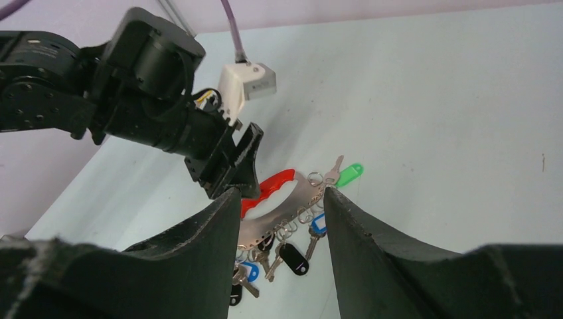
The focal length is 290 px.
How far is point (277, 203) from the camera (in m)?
0.428
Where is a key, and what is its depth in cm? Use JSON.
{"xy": [239, 278], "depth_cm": 37.8}
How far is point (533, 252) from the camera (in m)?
0.034
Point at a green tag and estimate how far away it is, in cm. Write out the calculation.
Position in the image: (350, 173)
Opposite edges: (336, 182), (362, 166)
Size in the image = √((362 − 336)² + (182 − 166)²) = 31 px
True size ≈ 4.3 cm
Depth = focal length × true size ÷ size in the image = 290 × 4.3 ÷ 31 = 40.2 cm
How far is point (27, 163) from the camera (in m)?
0.664
